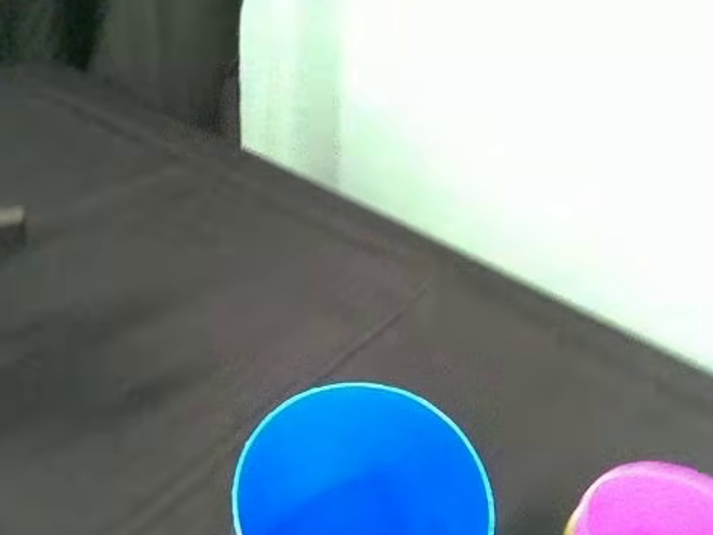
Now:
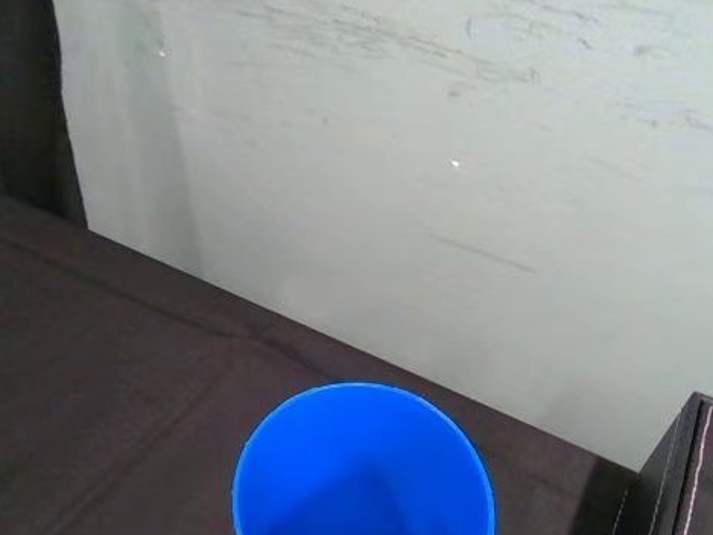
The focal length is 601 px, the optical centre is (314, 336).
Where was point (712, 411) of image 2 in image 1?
out of view
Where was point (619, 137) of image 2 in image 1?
out of view
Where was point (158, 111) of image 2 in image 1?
[323, 63]
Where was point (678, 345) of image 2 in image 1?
out of view
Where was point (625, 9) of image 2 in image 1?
out of view
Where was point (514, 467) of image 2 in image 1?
out of view
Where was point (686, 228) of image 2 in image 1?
out of view
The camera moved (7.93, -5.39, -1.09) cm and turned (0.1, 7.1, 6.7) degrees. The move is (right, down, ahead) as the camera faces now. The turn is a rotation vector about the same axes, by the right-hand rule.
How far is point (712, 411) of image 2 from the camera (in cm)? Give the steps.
In image 1: out of view, so can't triangulate
Depth by eye ≈ 28.9 cm
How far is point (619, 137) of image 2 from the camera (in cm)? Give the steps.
In image 1: out of view, so can't triangulate
Depth by eye ≈ 51.1 cm
